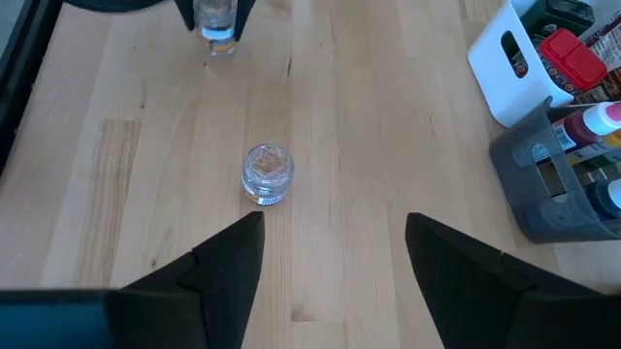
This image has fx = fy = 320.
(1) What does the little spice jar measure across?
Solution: 0.038 metres
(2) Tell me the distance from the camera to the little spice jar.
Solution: 0.241 metres
